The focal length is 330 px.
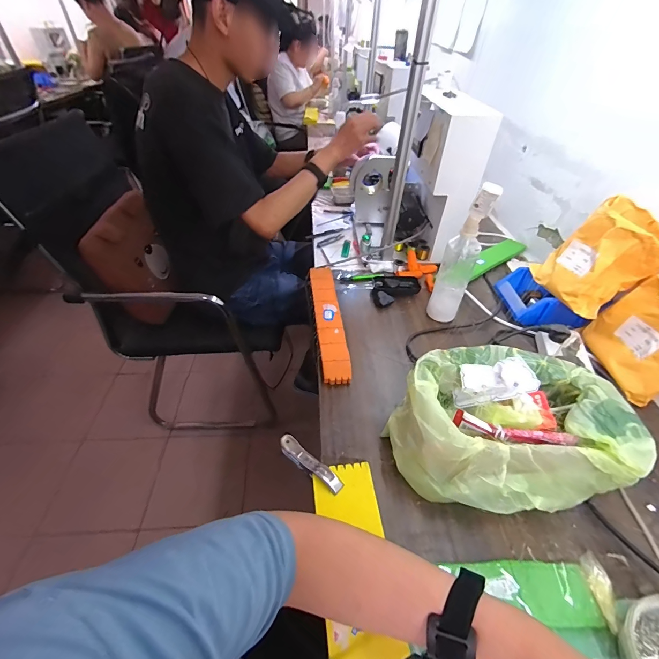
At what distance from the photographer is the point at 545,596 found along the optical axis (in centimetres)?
35.9

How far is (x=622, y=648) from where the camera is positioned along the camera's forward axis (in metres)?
0.329

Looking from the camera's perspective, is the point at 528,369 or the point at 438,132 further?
the point at 438,132

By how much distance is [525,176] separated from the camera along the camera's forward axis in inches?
36.05

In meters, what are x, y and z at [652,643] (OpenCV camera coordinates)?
(0.322, 0.312, 0.326)

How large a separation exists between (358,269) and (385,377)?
1.123 ft

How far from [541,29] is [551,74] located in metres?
0.136

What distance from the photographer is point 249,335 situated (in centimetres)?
94.4

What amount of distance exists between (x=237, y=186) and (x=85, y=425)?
108.1 centimetres

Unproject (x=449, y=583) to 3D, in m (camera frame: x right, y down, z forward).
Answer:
(0.099, 0.211, 0.272)

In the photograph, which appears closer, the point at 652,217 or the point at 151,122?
the point at 652,217

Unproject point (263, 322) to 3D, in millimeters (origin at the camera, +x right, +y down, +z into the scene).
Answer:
(-191, -20, 953)

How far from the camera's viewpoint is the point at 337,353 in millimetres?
608

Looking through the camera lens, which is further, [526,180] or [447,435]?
[526,180]

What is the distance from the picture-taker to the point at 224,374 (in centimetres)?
154.6

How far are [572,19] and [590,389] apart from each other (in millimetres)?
1096

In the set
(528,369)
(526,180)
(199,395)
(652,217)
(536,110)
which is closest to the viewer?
(528,369)

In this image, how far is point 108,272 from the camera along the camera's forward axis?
33.98 inches

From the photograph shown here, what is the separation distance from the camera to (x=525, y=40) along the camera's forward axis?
1020mm

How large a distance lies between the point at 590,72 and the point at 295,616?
1409 millimetres

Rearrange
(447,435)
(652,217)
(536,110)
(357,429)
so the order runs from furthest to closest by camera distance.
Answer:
(536,110) → (652,217) → (357,429) → (447,435)

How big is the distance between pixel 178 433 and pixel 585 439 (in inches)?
47.65

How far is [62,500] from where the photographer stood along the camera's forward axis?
1088 mm
